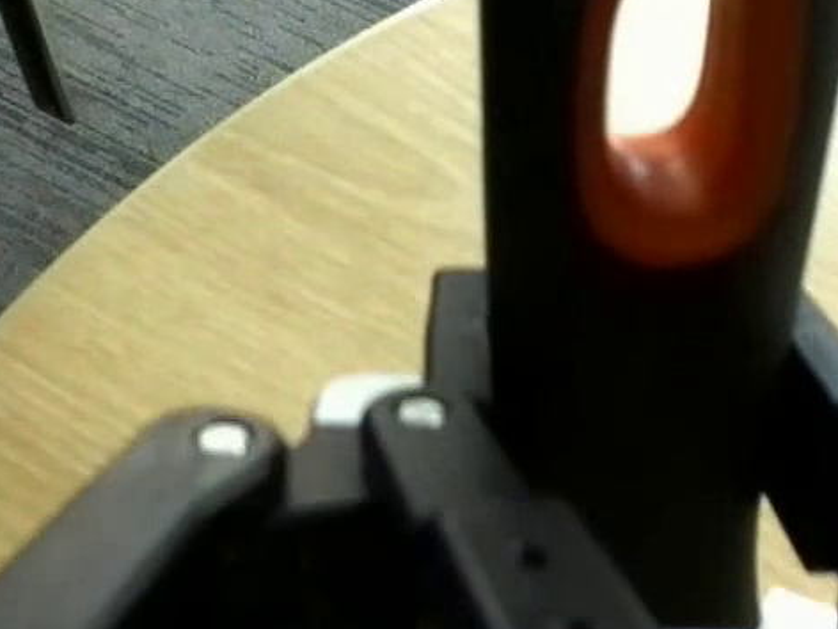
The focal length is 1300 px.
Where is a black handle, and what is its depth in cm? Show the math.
Location: (652, 329)
Edge pixels: (483, 157), (815, 209)
Span in pixels = sqrt((815 - 483)**2 + (209 - 157)**2) = 336 px
Physical span ~ 3.2 cm
Distance = focal length * physical span / span in pixels = 1300 * 3.2 / 336 = 12.4 cm
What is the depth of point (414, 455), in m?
0.118
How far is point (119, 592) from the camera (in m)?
0.098
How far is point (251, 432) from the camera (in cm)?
12.1
